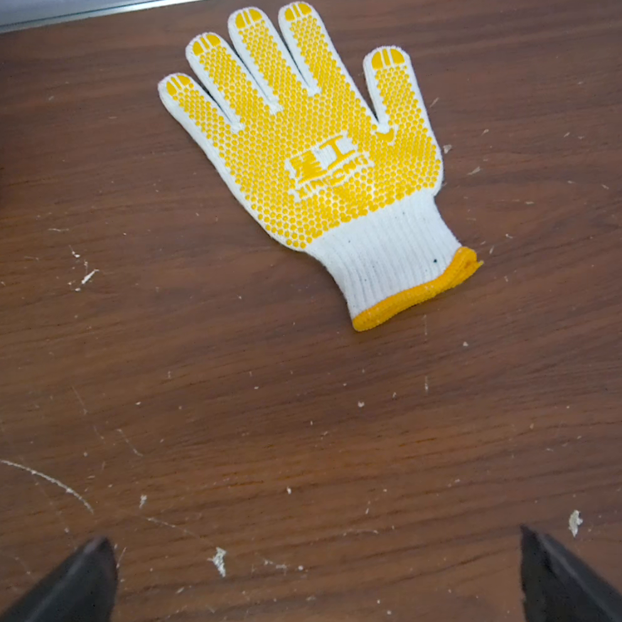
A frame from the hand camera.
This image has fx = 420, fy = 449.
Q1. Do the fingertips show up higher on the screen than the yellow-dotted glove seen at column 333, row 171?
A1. No.

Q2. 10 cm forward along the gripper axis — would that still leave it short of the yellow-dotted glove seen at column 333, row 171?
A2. Yes.

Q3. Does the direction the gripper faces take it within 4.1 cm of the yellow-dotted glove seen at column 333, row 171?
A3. No.

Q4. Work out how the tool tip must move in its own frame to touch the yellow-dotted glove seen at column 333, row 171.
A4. Right 1.5 cm; up 5.1 cm; forward 19.6 cm.

